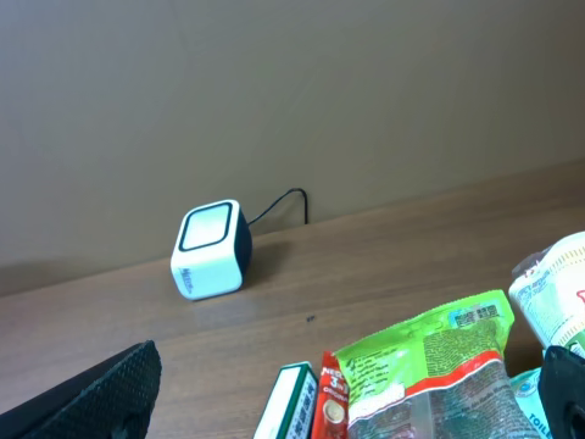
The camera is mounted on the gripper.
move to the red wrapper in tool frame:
0.6 in to the left, 7.1 in down and 5.0 in forward.
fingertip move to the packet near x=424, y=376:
2.0 in to the right, 5.3 in down and 4.9 in forward.
